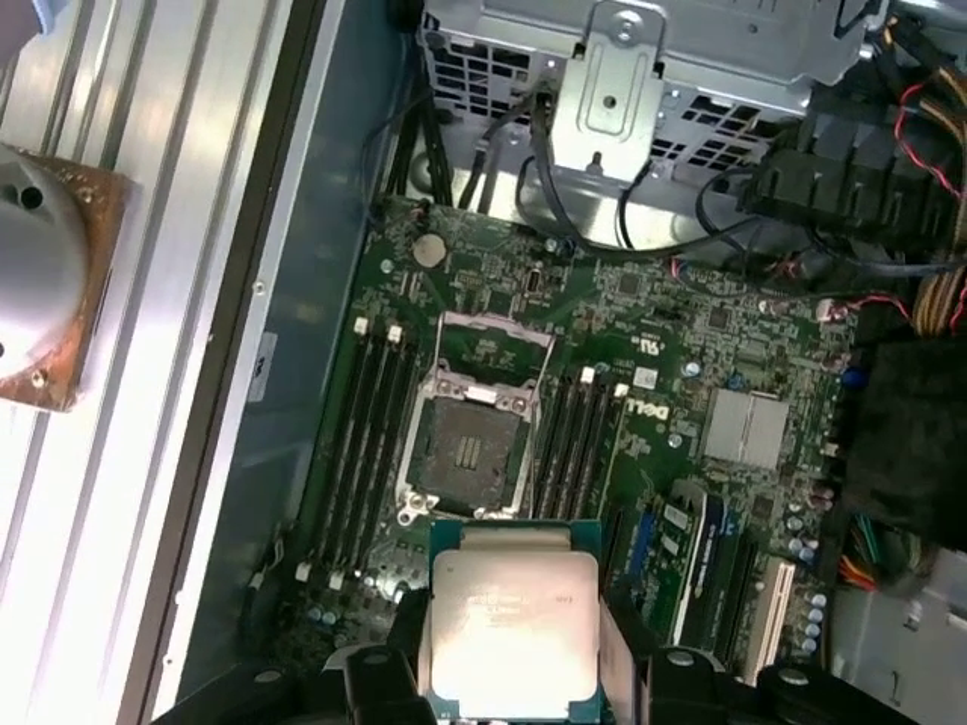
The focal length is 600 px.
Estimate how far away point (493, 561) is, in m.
0.152
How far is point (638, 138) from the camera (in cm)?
28.6
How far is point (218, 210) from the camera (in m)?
0.389
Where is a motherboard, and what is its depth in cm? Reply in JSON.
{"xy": [519, 376], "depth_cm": 36.5}
